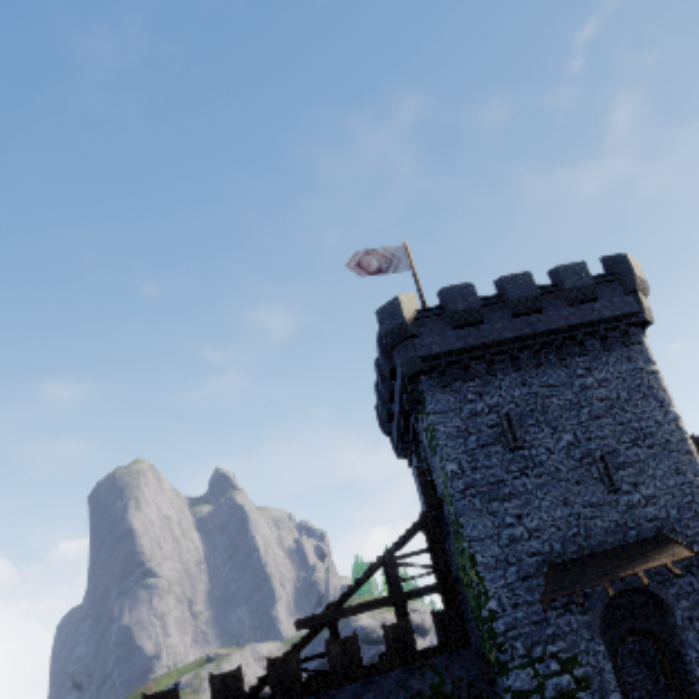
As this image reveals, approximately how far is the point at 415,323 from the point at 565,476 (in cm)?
833

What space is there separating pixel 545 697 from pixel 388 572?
28.0ft

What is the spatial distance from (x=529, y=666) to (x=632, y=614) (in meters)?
4.41

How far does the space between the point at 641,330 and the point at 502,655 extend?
558 inches

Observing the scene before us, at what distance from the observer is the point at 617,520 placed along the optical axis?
25.3 meters

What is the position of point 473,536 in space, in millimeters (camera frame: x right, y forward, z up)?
(4678, 25402, -6653)

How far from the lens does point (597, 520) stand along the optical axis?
83.2 feet

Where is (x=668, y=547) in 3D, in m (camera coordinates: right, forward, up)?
(11.61, 24.39, -7.17)

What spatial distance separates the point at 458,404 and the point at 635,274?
9611mm

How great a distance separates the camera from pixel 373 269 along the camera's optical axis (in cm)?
3190

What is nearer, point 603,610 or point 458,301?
point 603,610

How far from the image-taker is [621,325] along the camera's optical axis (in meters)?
28.5

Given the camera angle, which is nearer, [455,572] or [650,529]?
[650,529]

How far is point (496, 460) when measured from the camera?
2660cm

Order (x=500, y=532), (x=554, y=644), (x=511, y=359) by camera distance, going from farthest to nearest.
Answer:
(x=511, y=359), (x=500, y=532), (x=554, y=644)

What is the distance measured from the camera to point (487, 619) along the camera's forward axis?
2435 cm

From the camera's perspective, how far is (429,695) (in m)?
25.0

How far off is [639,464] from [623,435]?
4.14 ft

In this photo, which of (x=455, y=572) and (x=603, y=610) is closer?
(x=603, y=610)

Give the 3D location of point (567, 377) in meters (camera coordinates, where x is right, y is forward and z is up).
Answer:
(9.07, 27.99, -1.17)

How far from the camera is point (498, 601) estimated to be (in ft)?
80.0

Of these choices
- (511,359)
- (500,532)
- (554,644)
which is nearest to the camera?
(554,644)

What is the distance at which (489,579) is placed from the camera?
2472 centimetres
